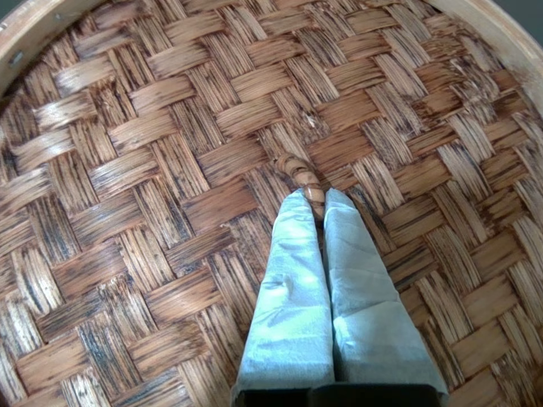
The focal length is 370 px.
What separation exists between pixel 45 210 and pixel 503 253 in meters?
0.19

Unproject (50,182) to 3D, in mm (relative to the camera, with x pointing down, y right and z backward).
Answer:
(-8, -88, -147)

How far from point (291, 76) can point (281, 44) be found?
0.02 metres

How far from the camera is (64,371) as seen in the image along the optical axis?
0.13 metres

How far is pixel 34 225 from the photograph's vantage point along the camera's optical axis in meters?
0.14

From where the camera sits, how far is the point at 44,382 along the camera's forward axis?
129 mm

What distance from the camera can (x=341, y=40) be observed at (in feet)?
0.57

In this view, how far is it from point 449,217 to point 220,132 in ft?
0.34

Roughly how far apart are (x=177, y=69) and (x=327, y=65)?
0.224 ft

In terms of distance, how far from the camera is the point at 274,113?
0.531 feet

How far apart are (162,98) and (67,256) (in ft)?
0.25

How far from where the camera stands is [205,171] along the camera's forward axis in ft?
0.50

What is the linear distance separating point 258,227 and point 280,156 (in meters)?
0.03

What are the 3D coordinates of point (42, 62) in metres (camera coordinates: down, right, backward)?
(-0.060, -0.097, -0.157)

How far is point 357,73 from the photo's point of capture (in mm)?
170

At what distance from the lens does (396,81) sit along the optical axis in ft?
0.56

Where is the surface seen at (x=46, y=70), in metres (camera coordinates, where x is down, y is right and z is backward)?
(-0.056, -0.095, -0.157)

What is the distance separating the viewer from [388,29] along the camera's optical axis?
0.17 m
